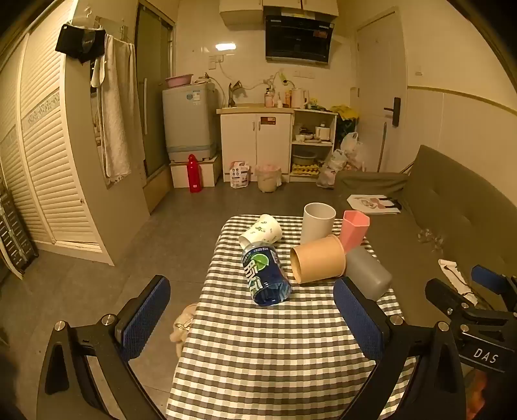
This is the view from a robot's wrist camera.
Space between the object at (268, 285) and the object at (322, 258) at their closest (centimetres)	3.1
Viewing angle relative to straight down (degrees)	61
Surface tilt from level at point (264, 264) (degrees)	4
